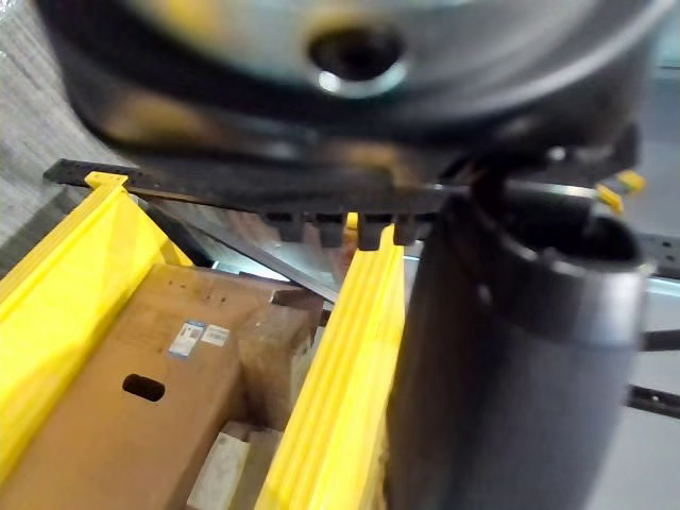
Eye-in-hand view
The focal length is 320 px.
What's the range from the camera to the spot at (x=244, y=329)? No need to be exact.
51 cm
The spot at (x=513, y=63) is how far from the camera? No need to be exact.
4 cm
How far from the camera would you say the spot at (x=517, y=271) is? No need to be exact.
5 cm
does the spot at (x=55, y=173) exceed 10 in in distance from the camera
yes
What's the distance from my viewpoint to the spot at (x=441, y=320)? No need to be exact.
6 cm
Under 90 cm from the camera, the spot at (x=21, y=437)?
yes
